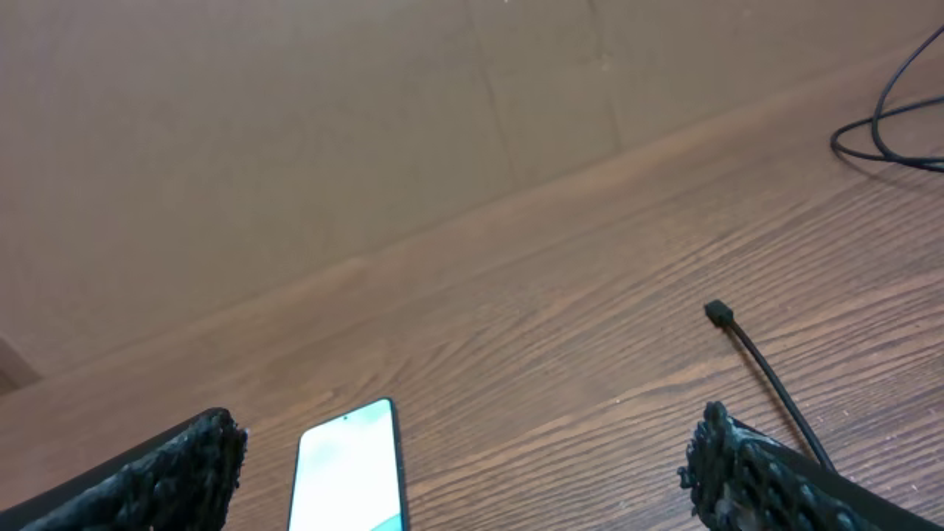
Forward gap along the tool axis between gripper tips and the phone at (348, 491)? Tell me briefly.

About 0.135 m along the axis.

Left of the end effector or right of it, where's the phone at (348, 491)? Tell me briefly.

Confirmed: left.

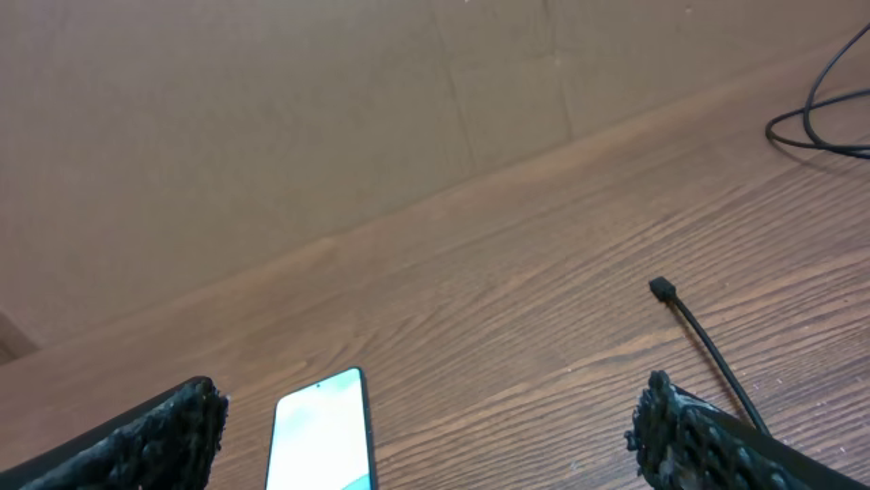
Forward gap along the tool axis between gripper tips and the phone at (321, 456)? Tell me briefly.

About 0.133 m along the axis.

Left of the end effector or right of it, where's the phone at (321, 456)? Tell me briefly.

Confirmed: left.

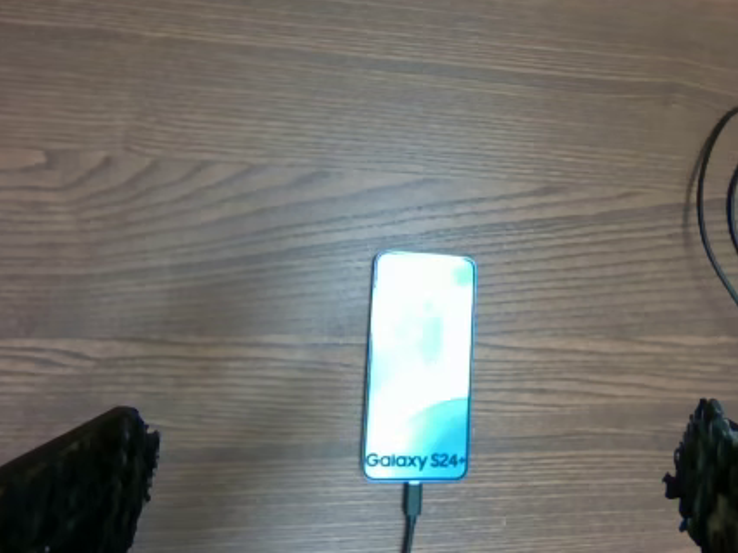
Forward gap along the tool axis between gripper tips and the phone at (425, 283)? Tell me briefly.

About 0.285 m along the axis.

